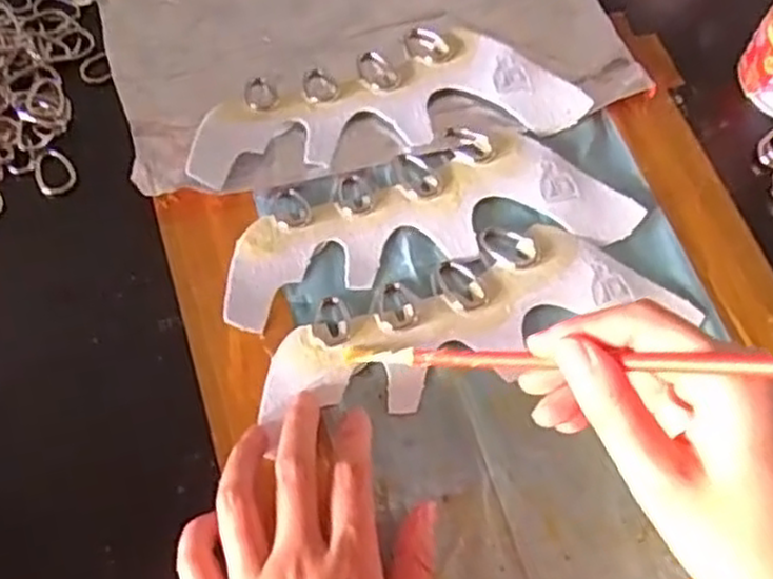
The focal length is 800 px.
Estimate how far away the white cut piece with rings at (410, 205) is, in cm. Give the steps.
Opposite edges: (223, 316), (645, 210)
Physical size ≈ 22.8 cm
Apparent size = sqrt((645 - 223)^2 + (316 - 210)^2) = 435 px
Depth = focal length * physical size / apparent size = 800 * 22.8 / 435 = 41.9 cm
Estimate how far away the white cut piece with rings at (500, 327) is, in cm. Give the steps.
Opposite edges: (258, 422), (680, 296)
Physical size ≈ 21.8 cm
Apparent size = sqrt((680 - 258)^2 + (422 - 296)^2) = 440 px
Depth = focal length * physical size / apparent size = 800 * 21.8 / 440 = 39.6 cm
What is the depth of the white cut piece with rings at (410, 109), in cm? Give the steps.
Opposite edges: (184, 171), (591, 99)
Physical size ≈ 23.2 cm
Apparent size = sqrt((591 - 184)^2 + (171 - 99)^2) = 413 px
Depth = focal length * physical size / apparent size = 800 * 23.2 / 413 = 44.9 cm
